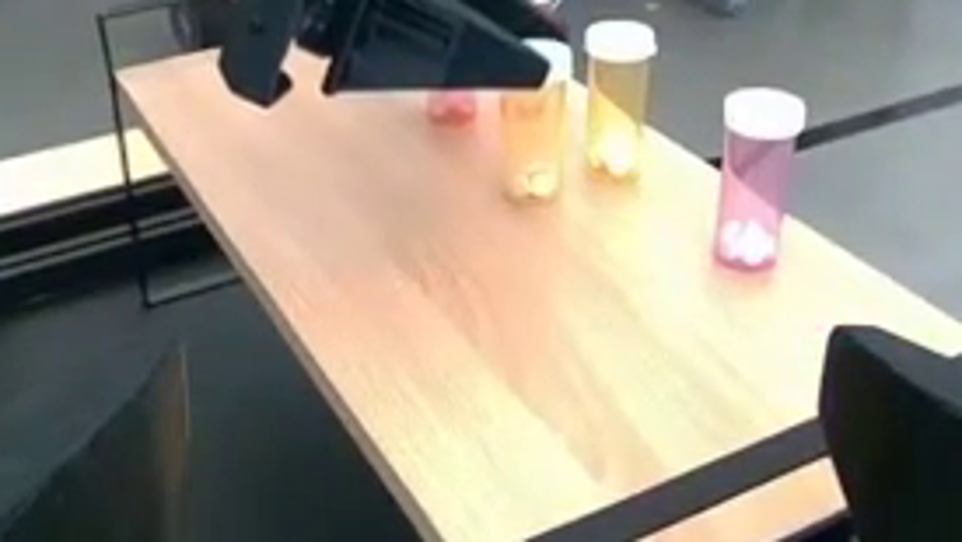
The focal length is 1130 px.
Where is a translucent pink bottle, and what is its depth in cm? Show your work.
Location: (764, 117)
Edge pixels: (751, 271), (766, 89)
Span in the image = √((766 − 751)² + (271 − 89)²) = 183 px
True span ≈ 6.7 cm
Distance from the camera = focal length × true span / span in the image = 1130 × 6.7 / 183 = 41.4 cm
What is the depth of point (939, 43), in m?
3.04
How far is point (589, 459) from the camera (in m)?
0.33
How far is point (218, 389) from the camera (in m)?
0.58
